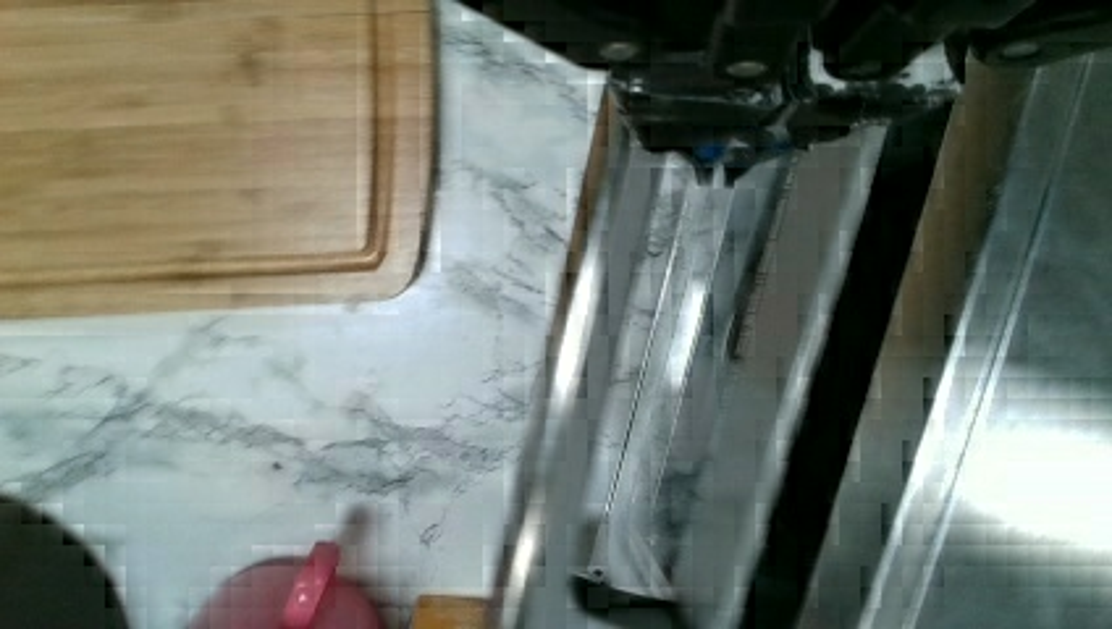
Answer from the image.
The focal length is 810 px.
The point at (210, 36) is 2 cm above the work surface.
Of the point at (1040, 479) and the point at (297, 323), the point at (297, 323) is lower.
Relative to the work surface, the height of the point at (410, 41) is 2 cm.
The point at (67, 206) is 2 cm above the work surface.
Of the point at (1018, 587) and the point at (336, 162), the point at (1018, 587) is higher.
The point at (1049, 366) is 21 cm above the work surface.
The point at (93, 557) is 0 cm above the work surface.
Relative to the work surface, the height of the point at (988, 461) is 21 cm.
